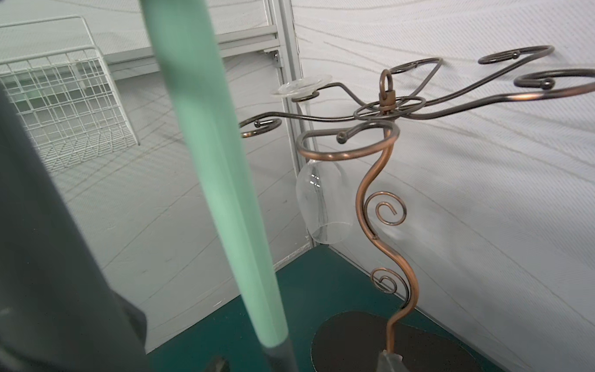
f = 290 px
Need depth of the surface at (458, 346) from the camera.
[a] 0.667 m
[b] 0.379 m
b
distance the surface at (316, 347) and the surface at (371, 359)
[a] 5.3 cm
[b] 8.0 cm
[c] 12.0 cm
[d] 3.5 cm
b
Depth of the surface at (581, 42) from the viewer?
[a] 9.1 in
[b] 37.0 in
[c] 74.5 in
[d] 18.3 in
a
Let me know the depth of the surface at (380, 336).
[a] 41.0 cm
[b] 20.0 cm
a
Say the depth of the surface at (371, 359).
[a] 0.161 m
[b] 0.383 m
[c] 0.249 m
b
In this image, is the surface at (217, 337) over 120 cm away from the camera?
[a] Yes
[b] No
b
